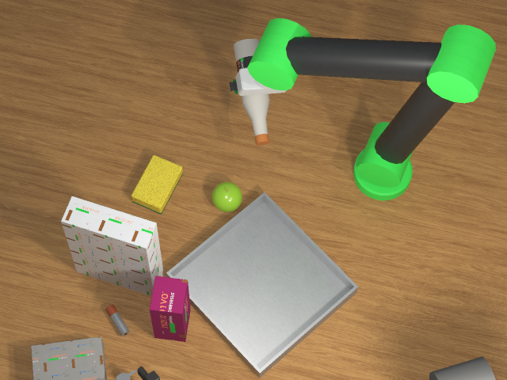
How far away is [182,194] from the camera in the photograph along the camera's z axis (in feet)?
9.652

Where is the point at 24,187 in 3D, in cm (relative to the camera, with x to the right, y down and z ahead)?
(-51.5, -0.6, 294.4)

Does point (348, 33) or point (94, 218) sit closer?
point (94, 218)

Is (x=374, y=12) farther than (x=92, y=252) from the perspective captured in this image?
Yes

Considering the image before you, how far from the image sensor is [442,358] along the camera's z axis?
9.161ft

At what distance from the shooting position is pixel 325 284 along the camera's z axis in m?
2.854

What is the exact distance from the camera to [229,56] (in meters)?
3.089

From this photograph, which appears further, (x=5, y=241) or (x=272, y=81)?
(x=5, y=241)

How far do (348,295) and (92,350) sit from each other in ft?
1.824

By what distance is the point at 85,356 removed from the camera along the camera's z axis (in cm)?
272.6

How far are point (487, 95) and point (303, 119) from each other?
436 millimetres

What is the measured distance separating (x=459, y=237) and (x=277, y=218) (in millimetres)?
405

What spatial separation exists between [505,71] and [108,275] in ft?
3.454

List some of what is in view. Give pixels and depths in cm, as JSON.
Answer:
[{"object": "box", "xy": [170, 308], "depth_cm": 263.3}, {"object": "tray", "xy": [263, 283], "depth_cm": 285.3}]

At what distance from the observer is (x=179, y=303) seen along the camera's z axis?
2638 mm

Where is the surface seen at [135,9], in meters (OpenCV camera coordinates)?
(-0.284, -0.435, 3.140)

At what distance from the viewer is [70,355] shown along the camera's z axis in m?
2.726

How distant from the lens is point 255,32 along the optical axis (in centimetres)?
311.8
